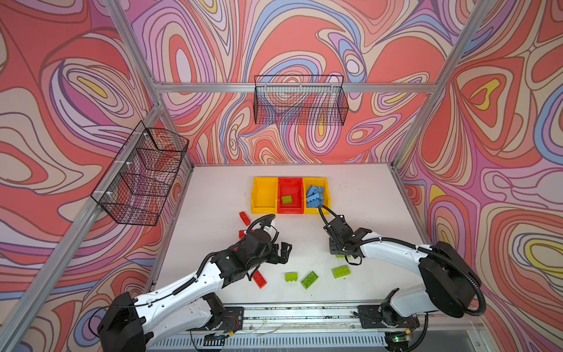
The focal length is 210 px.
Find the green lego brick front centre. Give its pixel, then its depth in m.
(311, 279), 0.818 m
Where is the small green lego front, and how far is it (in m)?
(288, 277), 0.819 m
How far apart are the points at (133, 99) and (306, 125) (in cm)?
75.4
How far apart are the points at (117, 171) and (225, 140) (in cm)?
56.0
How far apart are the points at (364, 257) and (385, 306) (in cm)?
18.5
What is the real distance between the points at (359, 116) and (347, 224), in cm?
56.4
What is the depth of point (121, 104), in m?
0.76
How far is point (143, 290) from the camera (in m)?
0.85
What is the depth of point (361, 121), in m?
1.08
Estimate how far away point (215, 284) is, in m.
0.52
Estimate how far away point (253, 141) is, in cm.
117.3
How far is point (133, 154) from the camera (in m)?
0.75
